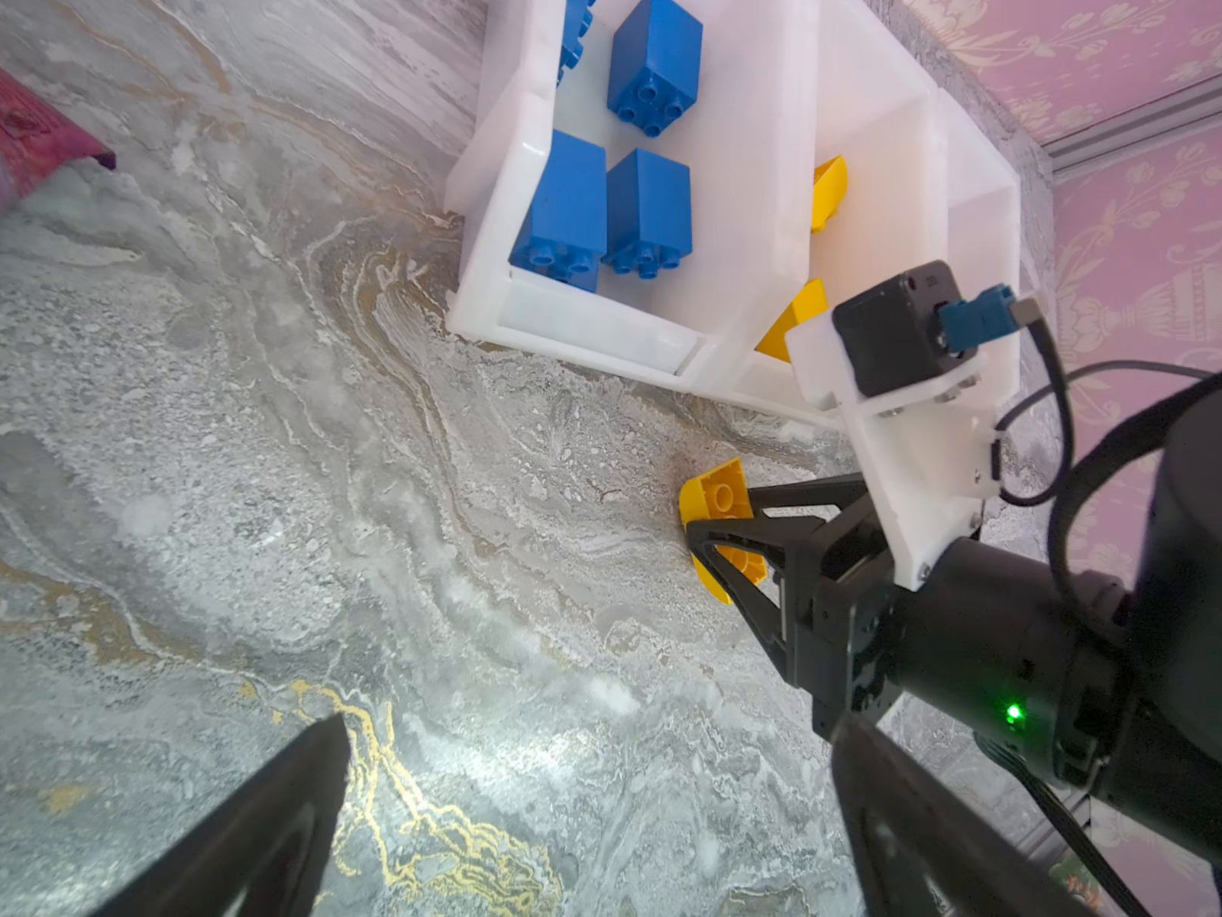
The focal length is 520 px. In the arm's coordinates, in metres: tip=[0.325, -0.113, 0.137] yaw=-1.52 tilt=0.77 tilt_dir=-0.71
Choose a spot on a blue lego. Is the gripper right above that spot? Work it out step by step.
Blue lego: pixel (659, 36)
Spot straight below the gripper: (410, 607)
Gap right in the picture ≈ 0.096 m
Gap up in the picture ≈ 0.233 m
Picture right, in the arm's axes = (cos(yaw), sin(yaw)) = (cos(-1.52), sin(-1.52)) = (0.051, -0.999)
Picture up, in the arm's axes = (-sin(yaw), cos(yaw)) = (0.999, 0.051)
Move = gap right · picture right + gap up · picture up = 0.096 · (0.051, -0.999) + 0.233 · (0.999, 0.051) = (0.238, -0.084) m
Target = tip + move = (0.325, -0.113) + (0.238, -0.084) = (0.563, -0.197) m
Distance to move = √(0.238² + (-0.084)²) = 0.252 m
Lined up (within 0.02 m)? 0.252 ≥ 0.02, so no
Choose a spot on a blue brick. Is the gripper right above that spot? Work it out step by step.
Blue brick: pixel (562, 234)
Spot straight below the gripper: (410, 607)
Gap right in the picture ≈ 0.038 m
Gap up in the picture ≈ 0.128 m
Picture right, in the arm's axes = (cos(yaw), sin(yaw)) = (cos(-1.52), sin(-1.52)) = (0.051, -0.999)
Picture up, in the arm's axes = (-sin(yaw), cos(yaw)) = (0.999, 0.051)
Move = gap right · picture right + gap up · picture up = 0.038 · (0.051, -0.999) + 0.128 · (0.999, 0.051) = (0.130, -0.031) m
Target = tip + move = (0.325, -0.113) + (0.130, -0.031) = (0.455, -0.144) m
Distance to move = √(0.130² + (-0.031)²) = 0.134 m
Lined up (within 0.02 m)? 0.134 ≥ 0.02, so no
